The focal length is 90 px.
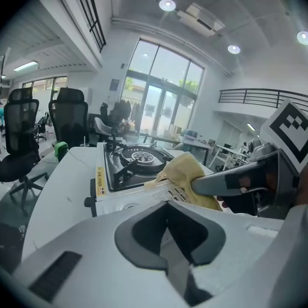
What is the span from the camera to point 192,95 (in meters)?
3.797

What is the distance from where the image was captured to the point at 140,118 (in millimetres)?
3722

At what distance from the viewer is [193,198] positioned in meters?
0.134

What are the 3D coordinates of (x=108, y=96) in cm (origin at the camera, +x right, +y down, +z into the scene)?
(-175.0, -212.6, 299.0)

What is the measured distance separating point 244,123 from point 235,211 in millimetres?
6327

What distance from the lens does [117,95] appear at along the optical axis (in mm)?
3060

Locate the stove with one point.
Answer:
(134, 161)

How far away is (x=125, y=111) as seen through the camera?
3.292 meters

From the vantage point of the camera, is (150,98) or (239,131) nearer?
(150,98)

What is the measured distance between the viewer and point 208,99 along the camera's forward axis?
3.747 m

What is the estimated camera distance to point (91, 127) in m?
3.142

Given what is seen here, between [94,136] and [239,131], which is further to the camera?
[239,131]

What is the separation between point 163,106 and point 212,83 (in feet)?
9.711

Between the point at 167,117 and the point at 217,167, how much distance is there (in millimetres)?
3038

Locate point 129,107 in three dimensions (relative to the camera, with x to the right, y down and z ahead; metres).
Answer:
(-0.972, -1.788, 3.309)

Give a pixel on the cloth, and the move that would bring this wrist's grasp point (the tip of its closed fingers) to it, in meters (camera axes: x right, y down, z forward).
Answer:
(183, 171), offset (0.025, -0.025, 0.042)

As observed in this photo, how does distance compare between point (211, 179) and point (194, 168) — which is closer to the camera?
point (211, 179)

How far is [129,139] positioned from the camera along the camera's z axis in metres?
3.357

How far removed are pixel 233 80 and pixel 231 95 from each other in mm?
944
